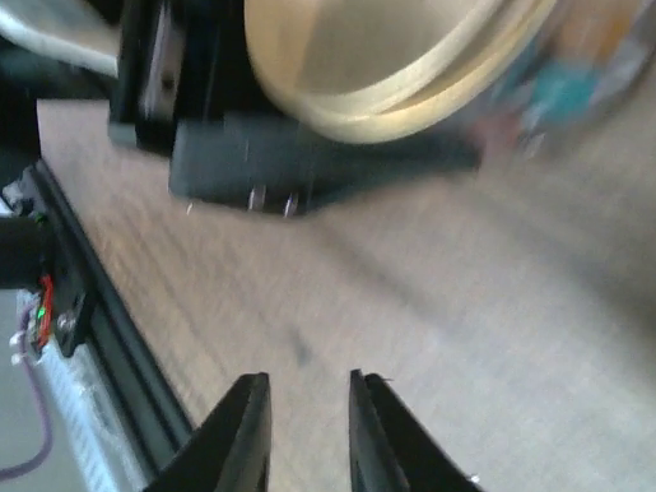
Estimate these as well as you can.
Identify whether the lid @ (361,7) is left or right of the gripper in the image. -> right
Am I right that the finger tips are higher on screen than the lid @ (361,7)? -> no
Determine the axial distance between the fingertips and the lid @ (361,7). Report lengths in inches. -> about 1.6 in
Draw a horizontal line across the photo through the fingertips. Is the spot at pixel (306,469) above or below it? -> below
